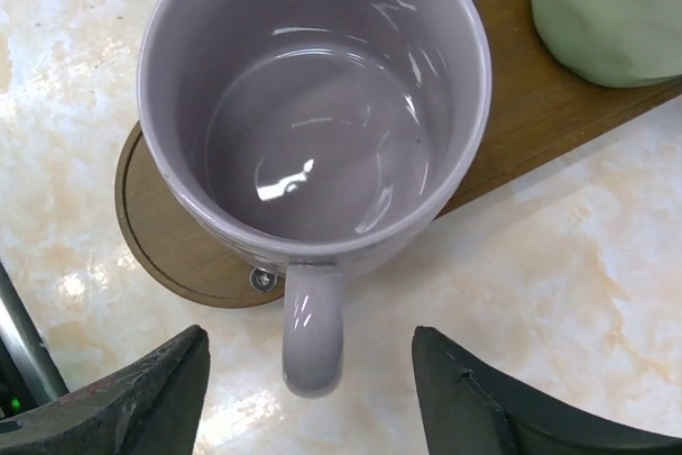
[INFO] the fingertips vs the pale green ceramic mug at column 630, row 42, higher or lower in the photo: lower
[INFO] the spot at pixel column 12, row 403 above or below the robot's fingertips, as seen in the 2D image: below
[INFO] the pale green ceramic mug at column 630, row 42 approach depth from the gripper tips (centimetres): 9.2
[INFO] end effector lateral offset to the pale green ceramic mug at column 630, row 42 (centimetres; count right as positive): +11.3
